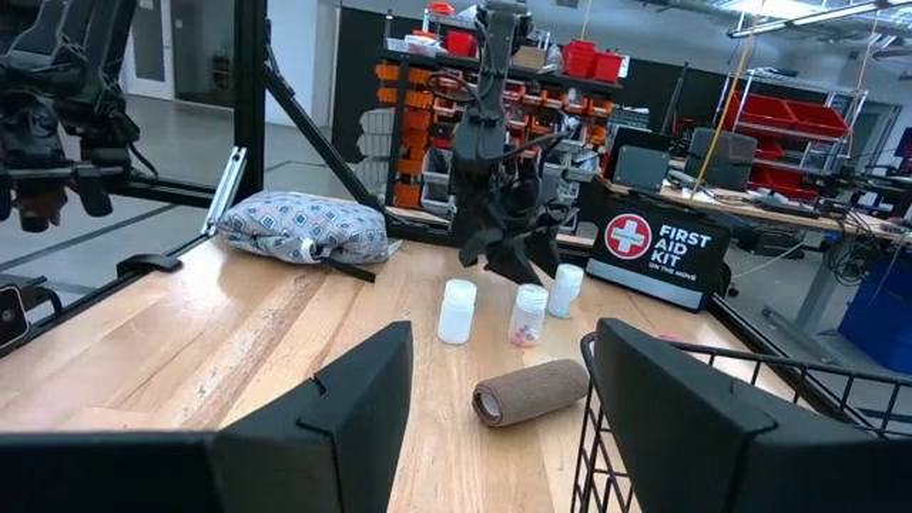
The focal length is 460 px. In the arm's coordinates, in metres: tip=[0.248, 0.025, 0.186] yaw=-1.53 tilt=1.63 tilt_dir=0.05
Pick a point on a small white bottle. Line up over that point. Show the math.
Small white bottle: at (458, 311)
Spot straight below the gripper: below the image
Gap right in the image: about 0.006 m
Gap up in the image: about 0.327 m
Image right, in the arm's axes = (cos(yaw), sin(yaw)) = (cos(-1.53), sin(-1.53)) = (0.041, -0.999)
Image up, in the arm's axes = (-sin(yaw), cos(yaw)) = (0.999, 0.041)
Move = gap right * image right + gap up * image up = 0.006 * (0.041, -0.999) + 0.327 * (0.999, 0.041) = (0.327, 0.007) m
Target = tip + move = (0.248, 0.025) + (0.327, 0.007) = (0.575, 0.032) m
Length of the move = sqrt(0.327^2 + 0.007^2) = 0.327 m
Lined up before the move (within 0.02 m)? 0.327 >= 0.02, so no
